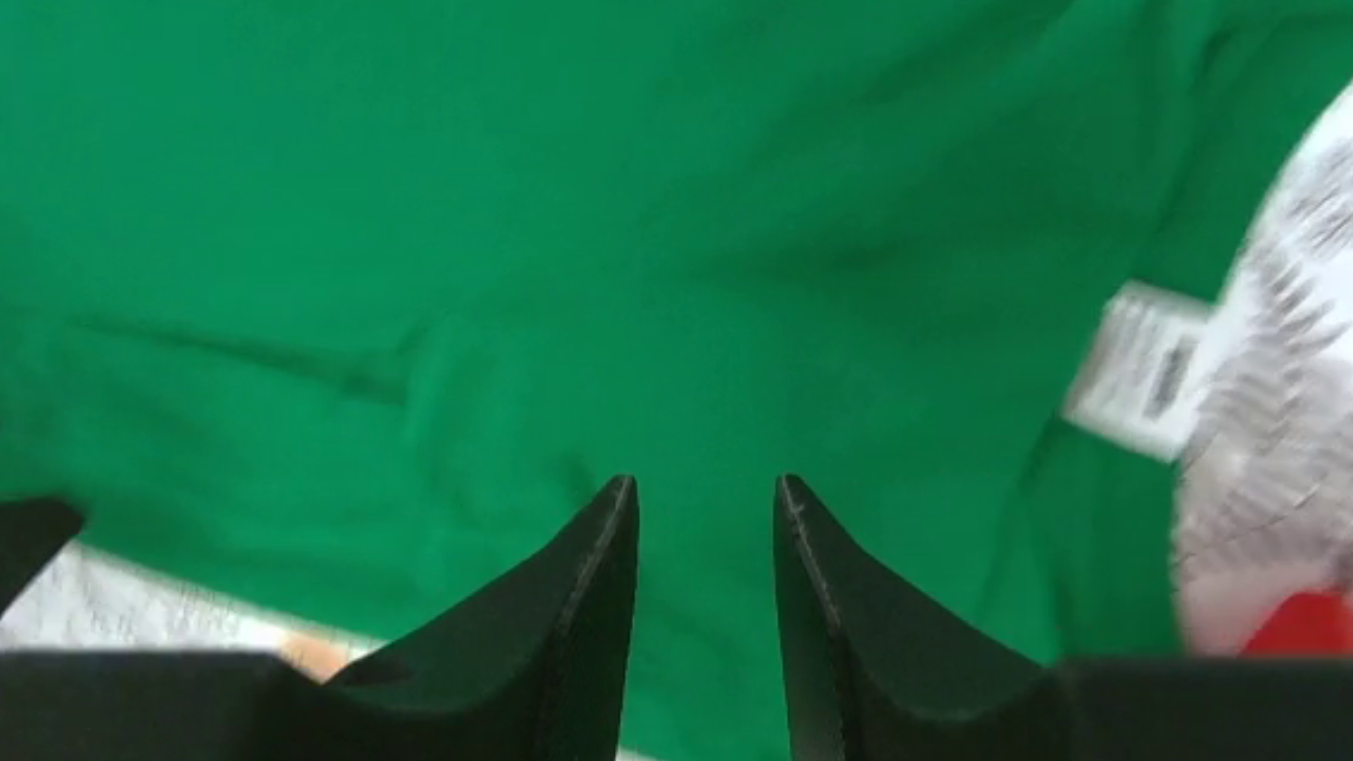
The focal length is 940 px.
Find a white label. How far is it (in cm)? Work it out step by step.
Pixel: (1137, 387)
Opposite edges: (1118, 441), (1181, 297)
Apparent size = sqrt((1181 - 1118)^2 + (441 - 297)^2) = 157 px
True size: about 3.7 cm
Distance = focal length * true size / apparent size = 940 * 3.7 / 157 = 22.2 cm
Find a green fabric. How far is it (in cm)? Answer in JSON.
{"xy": [394, 208], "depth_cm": 26.8}
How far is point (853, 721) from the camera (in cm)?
6.4
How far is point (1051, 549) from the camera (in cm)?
23.6
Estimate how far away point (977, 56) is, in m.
0.210
